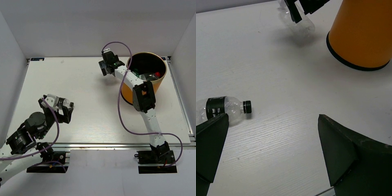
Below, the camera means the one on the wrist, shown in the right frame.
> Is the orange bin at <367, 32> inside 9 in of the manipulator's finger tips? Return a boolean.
False
